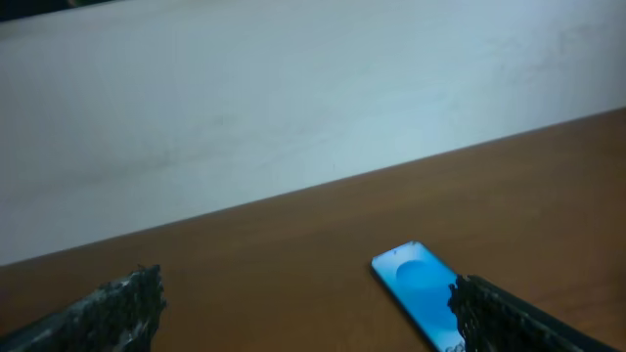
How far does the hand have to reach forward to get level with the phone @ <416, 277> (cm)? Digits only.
21.0

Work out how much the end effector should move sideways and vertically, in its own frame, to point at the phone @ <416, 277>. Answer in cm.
right by 12.0, down by 19.6

